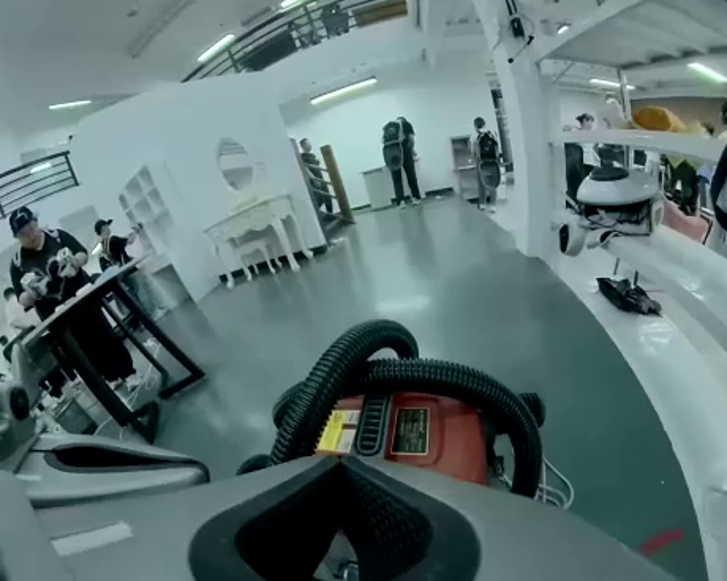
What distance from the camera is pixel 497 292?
1.186 meters

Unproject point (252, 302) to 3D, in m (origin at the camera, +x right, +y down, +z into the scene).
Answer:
(-1.002, 0.085, 2.024)

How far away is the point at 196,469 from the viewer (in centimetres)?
9.3

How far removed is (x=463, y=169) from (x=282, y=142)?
134.17 inches

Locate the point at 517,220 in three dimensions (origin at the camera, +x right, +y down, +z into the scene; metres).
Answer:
(1.019, -0.494, 1.477)

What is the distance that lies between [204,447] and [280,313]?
1043mm

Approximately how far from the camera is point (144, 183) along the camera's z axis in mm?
2367

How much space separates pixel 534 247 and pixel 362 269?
1.226 m

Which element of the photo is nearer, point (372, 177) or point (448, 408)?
point (448, 408)

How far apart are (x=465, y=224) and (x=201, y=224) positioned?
3.074 meters

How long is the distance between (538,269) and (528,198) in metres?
0.411

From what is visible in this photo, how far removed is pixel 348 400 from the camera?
0.302 meters

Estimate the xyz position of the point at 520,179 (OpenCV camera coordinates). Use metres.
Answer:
(0.932, -0.690, 1.289)

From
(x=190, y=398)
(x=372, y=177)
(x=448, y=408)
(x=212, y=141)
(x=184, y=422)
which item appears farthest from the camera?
(x=372, y=177)

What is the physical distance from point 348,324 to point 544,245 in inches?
50.35

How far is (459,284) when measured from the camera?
4.434 feet

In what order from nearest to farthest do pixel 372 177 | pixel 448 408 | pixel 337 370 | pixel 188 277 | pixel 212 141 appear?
pixel 337 370 → pixel 448 408 → pixel 212 141 → pixel 188 277 → pixel 372 177

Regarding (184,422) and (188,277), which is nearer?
(184,422)

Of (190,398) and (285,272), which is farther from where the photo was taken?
(285,272)

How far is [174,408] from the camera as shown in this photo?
0.965 meters

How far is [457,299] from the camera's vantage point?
4.032ft

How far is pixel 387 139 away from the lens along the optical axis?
146.95 inches

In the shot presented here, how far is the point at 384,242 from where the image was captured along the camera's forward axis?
8.160 feet
